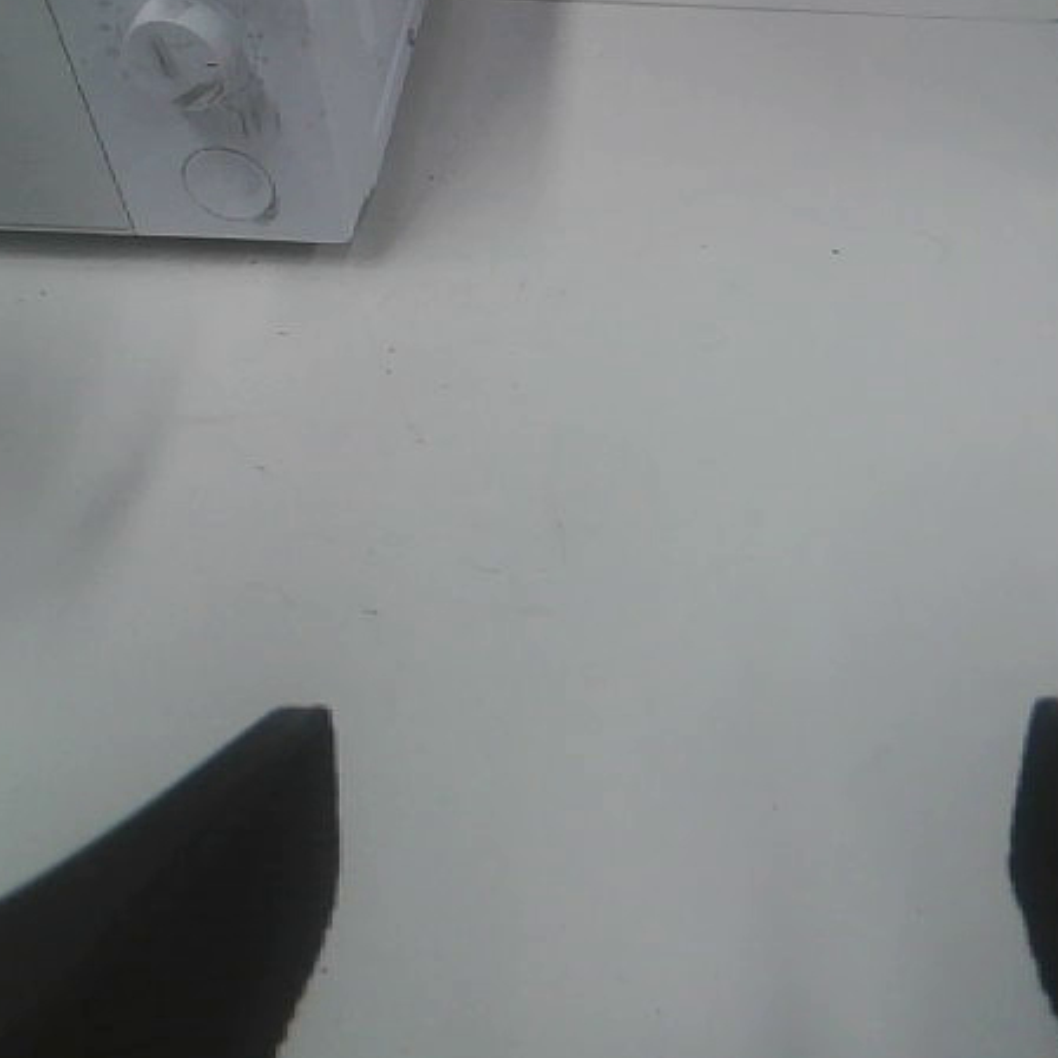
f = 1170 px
I need the width of the round button at (225, 180). Measure in cm.
Roughly 3.5cm.
How far does the camera sit from the round button at (225, 180)? Measure in cm.
Around 48.6cm.
